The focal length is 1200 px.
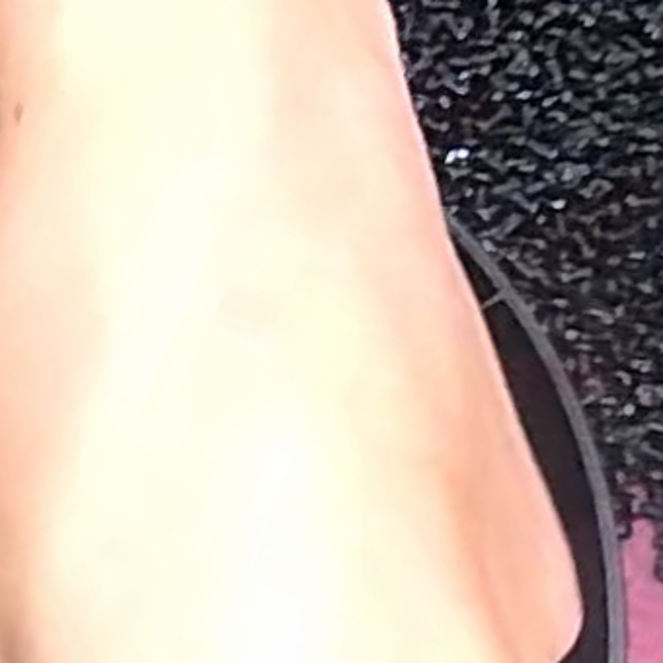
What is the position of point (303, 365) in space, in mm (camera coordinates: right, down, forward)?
(-3, 3, 115)

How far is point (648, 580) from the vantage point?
223 millimetres

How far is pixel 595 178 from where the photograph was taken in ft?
0.724

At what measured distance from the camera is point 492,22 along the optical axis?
0.759 feet

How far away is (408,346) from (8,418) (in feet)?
0.134

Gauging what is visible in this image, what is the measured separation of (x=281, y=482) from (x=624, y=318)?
128mm

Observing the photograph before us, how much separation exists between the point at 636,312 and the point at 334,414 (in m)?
0.123

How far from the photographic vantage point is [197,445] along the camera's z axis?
112 mm

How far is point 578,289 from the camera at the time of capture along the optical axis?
0.223 m

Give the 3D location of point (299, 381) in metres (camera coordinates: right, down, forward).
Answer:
(-0.003, 0.004, 0.114)

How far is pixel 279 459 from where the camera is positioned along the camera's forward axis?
11.2 cm

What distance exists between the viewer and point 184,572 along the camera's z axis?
10.8 cm

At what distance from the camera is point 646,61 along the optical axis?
0.223 metres

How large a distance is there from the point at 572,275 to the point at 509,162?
0.023 metres

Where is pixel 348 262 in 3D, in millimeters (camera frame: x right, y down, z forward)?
(2, -7, 122)

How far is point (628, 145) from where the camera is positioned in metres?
0.221
